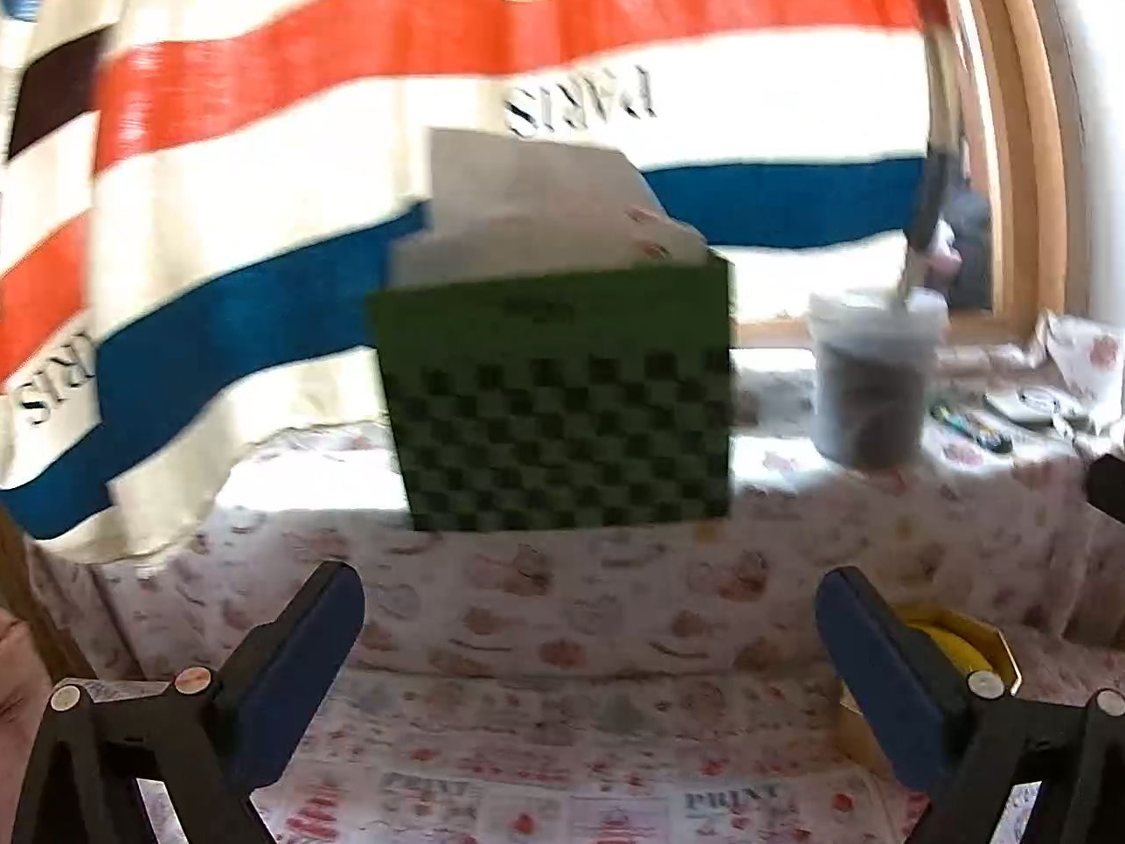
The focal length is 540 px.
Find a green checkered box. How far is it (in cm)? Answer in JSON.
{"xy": [566, 401], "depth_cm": 25.2}
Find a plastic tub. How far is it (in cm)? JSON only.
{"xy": [872, 350], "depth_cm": 28.1}
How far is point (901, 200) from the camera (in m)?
0.264
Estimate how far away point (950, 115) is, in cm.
21.5
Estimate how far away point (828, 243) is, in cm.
30.4
